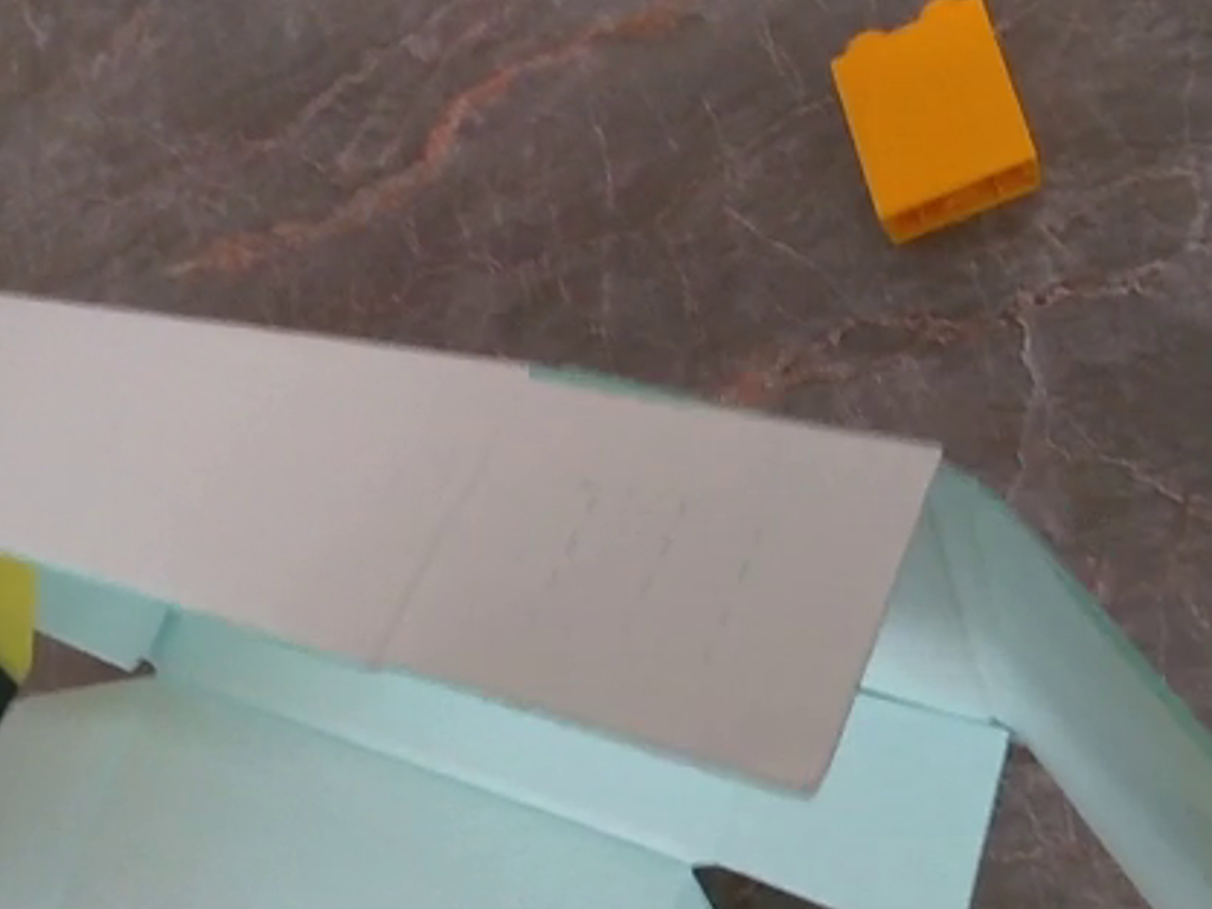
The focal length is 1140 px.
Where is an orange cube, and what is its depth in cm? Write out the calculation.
Location: (937, 117)
Endpoints: (901, 23), (969, 218)
Size in pixels = √((969 - 901)² + (218 - 23)²) = 207 px
Physical size ≈ 4.2 cm
Depth = focal length × physical size / size in pixels = 1140 × 4.2 / 207 = 23.1 cm
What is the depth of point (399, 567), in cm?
11.6
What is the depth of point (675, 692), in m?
0.100
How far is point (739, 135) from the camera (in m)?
0.264
